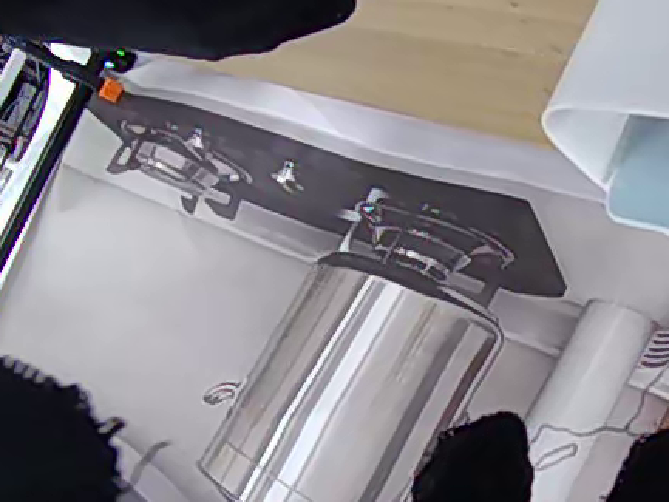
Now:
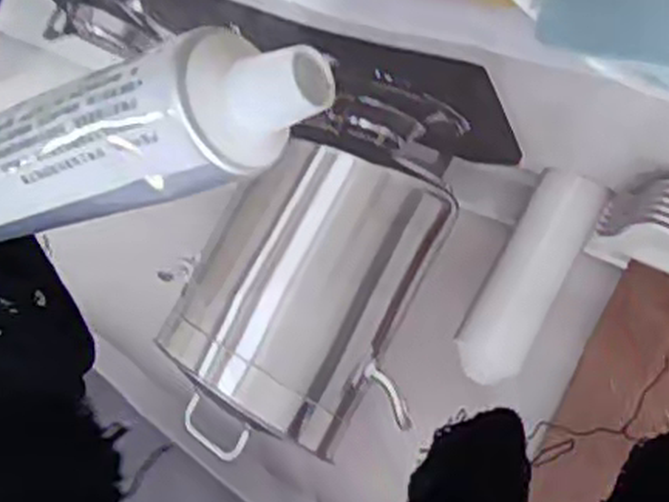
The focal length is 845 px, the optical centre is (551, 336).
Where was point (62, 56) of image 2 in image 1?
[124, 188]
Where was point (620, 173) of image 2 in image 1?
[664, 306]
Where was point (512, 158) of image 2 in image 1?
[556, 290]
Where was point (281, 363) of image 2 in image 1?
[323, 490]
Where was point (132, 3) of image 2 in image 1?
[193, 140]
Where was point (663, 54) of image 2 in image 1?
out of view
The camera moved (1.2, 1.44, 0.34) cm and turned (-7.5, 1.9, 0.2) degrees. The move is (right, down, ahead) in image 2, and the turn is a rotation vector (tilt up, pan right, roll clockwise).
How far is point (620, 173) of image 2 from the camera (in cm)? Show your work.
In image 1: (664, 306)
Lens distortion: small
Without the rotation = (664, 306) rotated by (7.5, -1.9, -0.2) degrees = (637, 194)
Disparity in y = 194 - 173 = 21 px
Pixels from centre = 194 - 336 = -142 px
Depth = (focal length * move down - pixels from centre * move ahead) / disparity = (845 * 1.44 - (-142) * 0.34) / 21 = (1216.8 - (-48.28)) / 21 = 1265.08 / 21 = 60.2 cm
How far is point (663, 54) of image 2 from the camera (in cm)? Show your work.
In image 1: out of view, so can't triangulate
Estimated depth ≈ 20.8 cm
